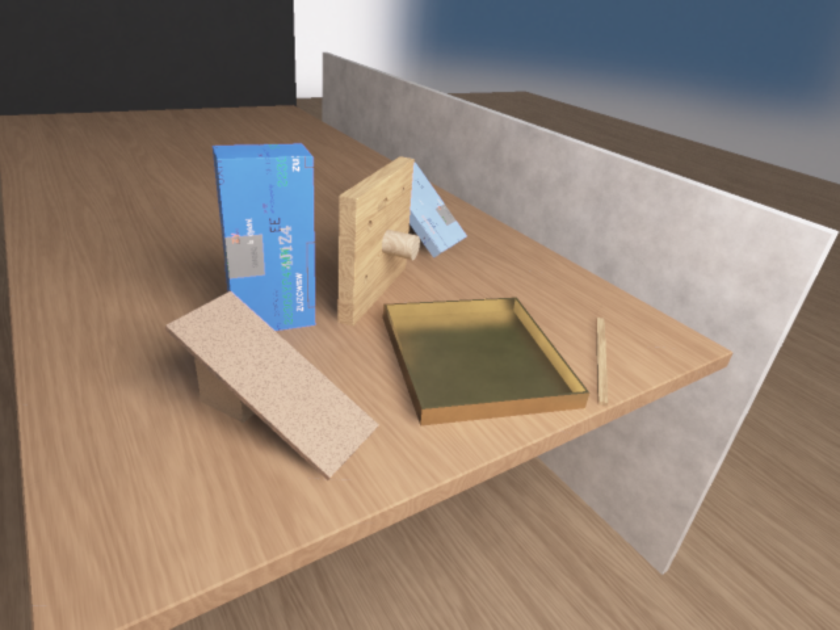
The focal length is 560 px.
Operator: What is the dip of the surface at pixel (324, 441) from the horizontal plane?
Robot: Approximately 26 deg
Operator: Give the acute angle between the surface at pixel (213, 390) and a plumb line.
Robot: Approximately 0 deg
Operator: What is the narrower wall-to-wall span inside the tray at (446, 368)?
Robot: Approximately 20.5 cm
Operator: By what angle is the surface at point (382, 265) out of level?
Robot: Approximately 90 deg
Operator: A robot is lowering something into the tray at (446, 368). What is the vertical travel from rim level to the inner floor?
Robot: Approximately 2.1 cm
